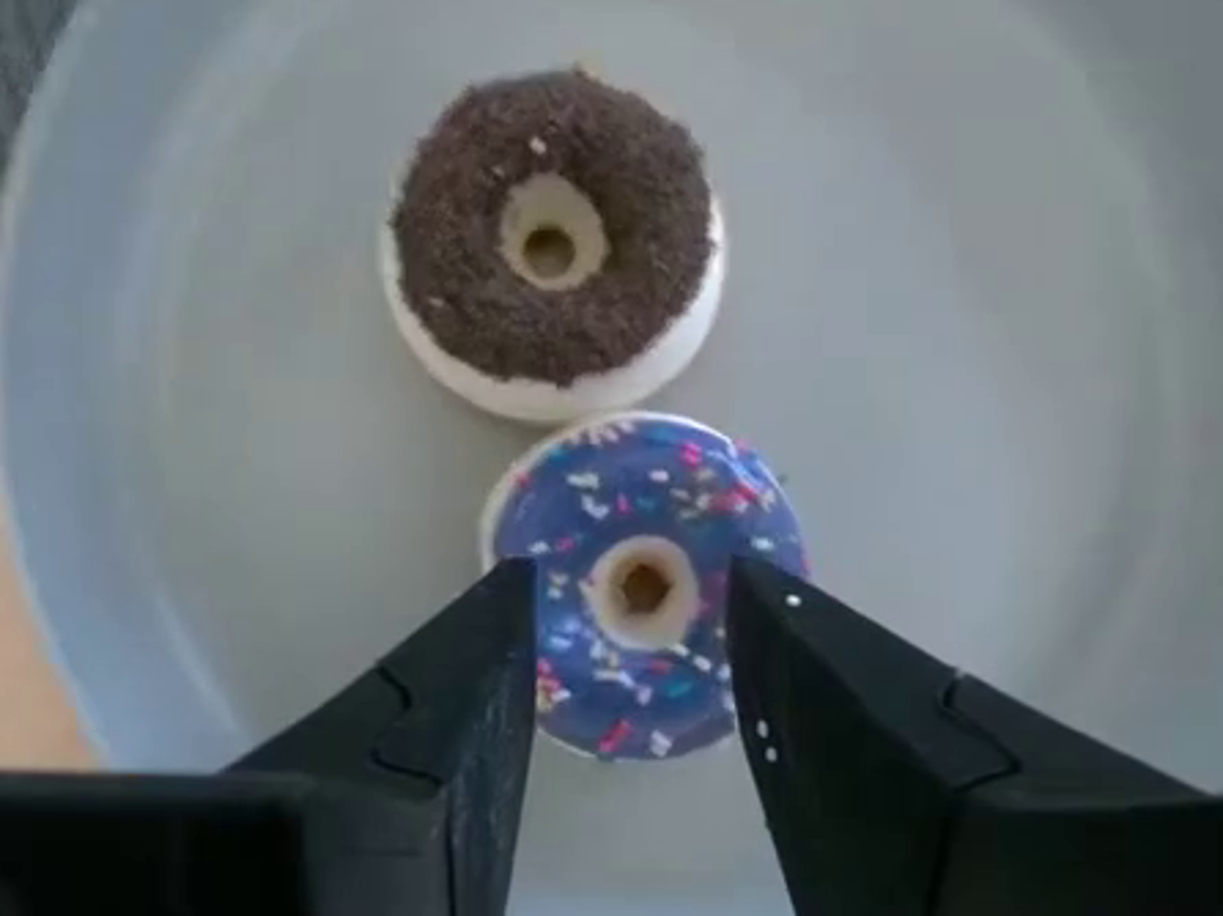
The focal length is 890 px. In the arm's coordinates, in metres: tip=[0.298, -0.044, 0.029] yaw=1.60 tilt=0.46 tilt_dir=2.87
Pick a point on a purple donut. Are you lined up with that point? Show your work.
Purple donut: at (643, 585)
Going straight down, the gripper lands at: (593, 591)
Error right in the picture ≈ 0.007 m
Error up in the picture ≈ 0.001 m
Picture right, in the arm's axes = (cos(yaw), sin(yaw)) = (cos(1.60), sin(1.60)) = (-0.029, 1.000)
Picture up, in the arm's axes = (-sin(yaw), cos(yaw)) = (-1.000, -0.029)
Move = error right × picture right + error up × picture up = 0.007 × (-0.029, 1.000) + 0.001 × (-1.000, -0.029) = (-0.001, 0.007) m
New position = tip + move = (0.298, -0.044) + (-0.001, 0.007) = (0.297, -0.037) m
Length of the move = √((-0.001)² + 0.007²) = 0.007 m
Lined up (within 0.02 m)? 0.007 < 0.02, so yes
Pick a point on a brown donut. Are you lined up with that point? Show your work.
Brown donut: at (552, 223)
Going straight down, the gripper lands at: (593, 591)
Error right in the picture ≈ -0.005 m
Error up in the picture ≈ 0.050 m
Picture right, in the arm's axes = (cos(yaw), sin(yaw)) = (cos(1.60), sin(1.60)) = (-0.029, 1.000)
Picture up, in the arm's axes = (-sin(yaw), cos(yaw)) = (-1.000, -0.029)
Move = error right × picture right + error up × picture up = -0.005 × (-0.029, 1.000) + 0.050 × (-1.000, -0.029) = (-0.050, -0.006) m
New position = tip + move = (0.298, -0.044) + (-0.050, -0.006) = (0.248, -0.050) m
Length of the move = √((-0.050)² + (-0.006)²) = 0.050 m
Lined up (within 0.02 m)? 0.050 ≥ 0.02, so no
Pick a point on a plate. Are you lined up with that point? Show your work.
Plate: at (1175, 297)
Going straight down, the gripper lands at: (593, 591)
Error right in the picture ≈ 0.104 m
Error up in the picture ≈ 0.047 m
Picture right, in the arm's axes = (cos(yaw), sin(yaw)) = (cos(1.60), sin(1.60)) = (-0.029, 1.000)
Picture up, in the arm's axes = (-sin(yaw), cos(yaw)) = (-1.000, -0.029)
Move = error right × picture right + error up × picture up = 0.104 × (-0.029, 1.000) + 0.047 × (-1.000, -0.029) = (-0.050, 0.103) m
New position = tip + move = (0.298, -0.044) + (-0.050, 0.103) = (0.248, 0.059) m
Length of the move = √((-0.050)² + 0.103²) = 0.114 m
Lined up (within 0.02 m)? 0.114 ≥ 0.02, so no
